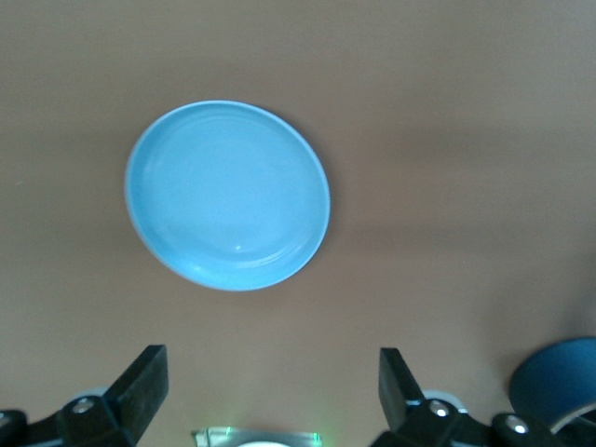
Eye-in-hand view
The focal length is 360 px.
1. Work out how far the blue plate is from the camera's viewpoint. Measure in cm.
36.4
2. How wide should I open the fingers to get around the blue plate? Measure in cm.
20.2
